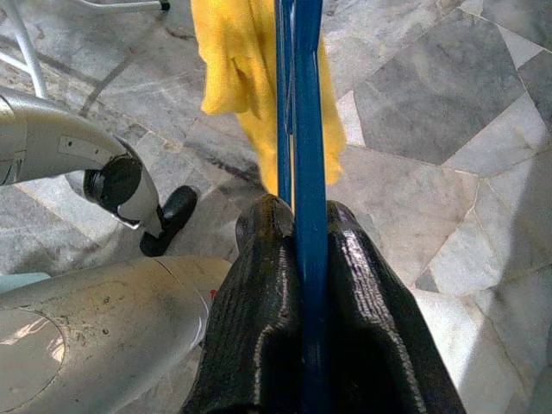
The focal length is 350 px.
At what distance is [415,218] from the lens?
0.837 m

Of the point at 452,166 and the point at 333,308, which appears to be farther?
the point at 452,166

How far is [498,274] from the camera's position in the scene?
0.799 m

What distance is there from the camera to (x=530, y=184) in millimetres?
855

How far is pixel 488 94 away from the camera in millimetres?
921

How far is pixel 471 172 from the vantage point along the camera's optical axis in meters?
0.866

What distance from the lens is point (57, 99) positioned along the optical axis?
954mm

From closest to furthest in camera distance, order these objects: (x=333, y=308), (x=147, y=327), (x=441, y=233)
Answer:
(x=333, y=308), (x=147, y=327), (x=441, y=233)

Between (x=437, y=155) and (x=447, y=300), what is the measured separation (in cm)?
35.1

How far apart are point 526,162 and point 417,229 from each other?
335mm

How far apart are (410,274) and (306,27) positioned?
812 millimetres

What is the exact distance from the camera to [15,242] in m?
0.851

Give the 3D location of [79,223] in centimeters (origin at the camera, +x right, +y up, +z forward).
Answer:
(-48.2, -4.9, 85.5)

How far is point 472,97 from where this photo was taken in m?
0.920

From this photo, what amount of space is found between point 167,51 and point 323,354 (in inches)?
42.31

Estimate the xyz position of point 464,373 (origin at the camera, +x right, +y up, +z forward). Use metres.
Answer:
(0.399, -0.360, 0.746)

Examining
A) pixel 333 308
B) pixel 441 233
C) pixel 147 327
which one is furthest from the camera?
pixel 441 233

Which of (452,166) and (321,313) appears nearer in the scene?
(321,313)

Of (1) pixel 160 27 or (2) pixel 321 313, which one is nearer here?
(2) pixel 321 313

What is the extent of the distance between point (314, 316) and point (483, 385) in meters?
0.876

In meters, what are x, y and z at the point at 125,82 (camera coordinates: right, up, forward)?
(-0.416, 0.334, 0.960)

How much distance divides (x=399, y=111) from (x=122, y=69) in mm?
764

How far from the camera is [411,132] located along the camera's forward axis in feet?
2.944
